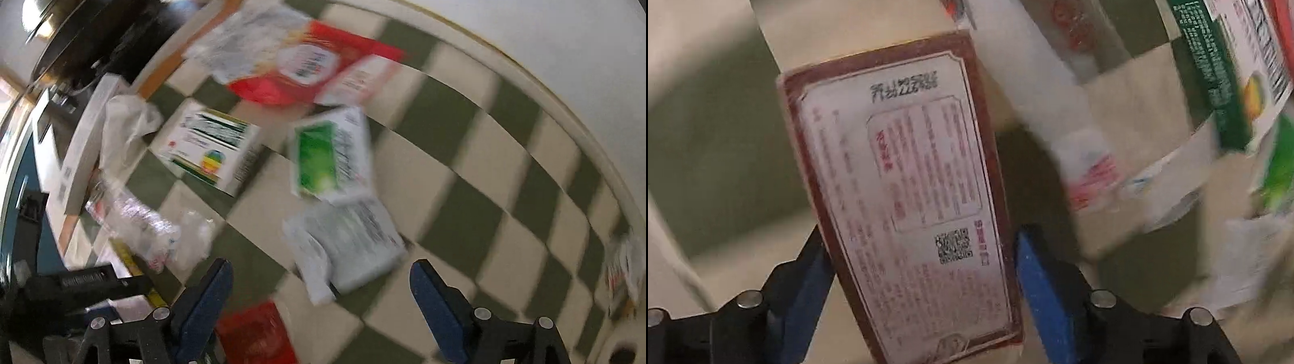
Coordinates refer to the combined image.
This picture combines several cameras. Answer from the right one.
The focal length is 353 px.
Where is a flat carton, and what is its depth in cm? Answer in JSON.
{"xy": [905, 200], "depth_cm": 9.9}
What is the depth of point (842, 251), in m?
0.10
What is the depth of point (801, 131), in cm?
9.1
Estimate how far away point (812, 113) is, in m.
0.09
